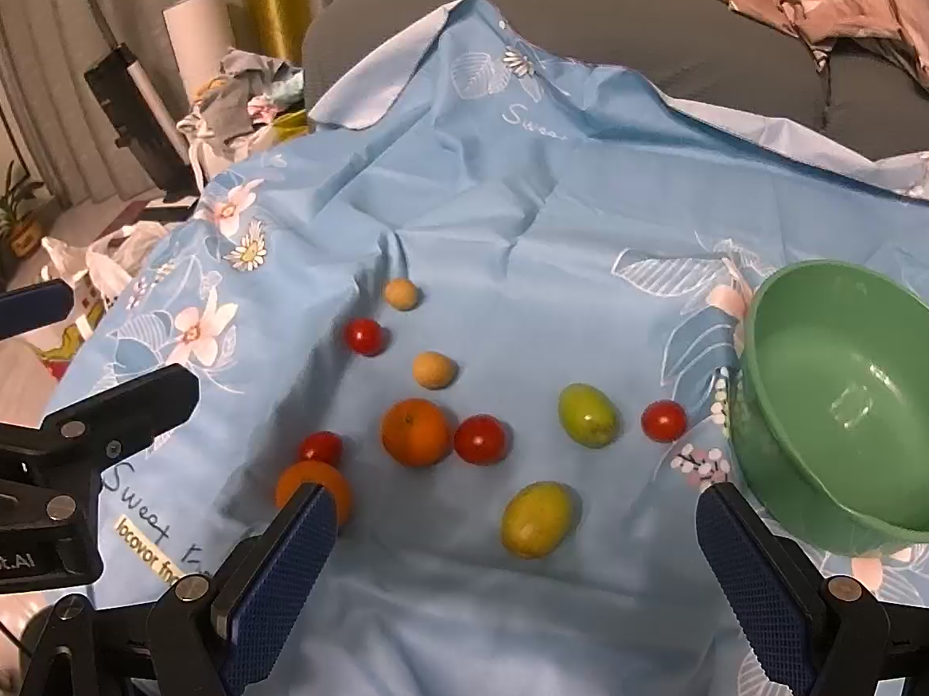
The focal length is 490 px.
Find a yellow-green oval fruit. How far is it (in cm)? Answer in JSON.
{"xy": [540, 511], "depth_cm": 24.8}
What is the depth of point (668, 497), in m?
0.26
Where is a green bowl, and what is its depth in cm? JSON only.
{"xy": [867, 439], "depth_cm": 28.8}
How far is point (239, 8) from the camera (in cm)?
88.9
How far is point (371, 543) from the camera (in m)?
0.26
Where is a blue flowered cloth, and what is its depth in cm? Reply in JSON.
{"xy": [580, 224], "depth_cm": 44.0}
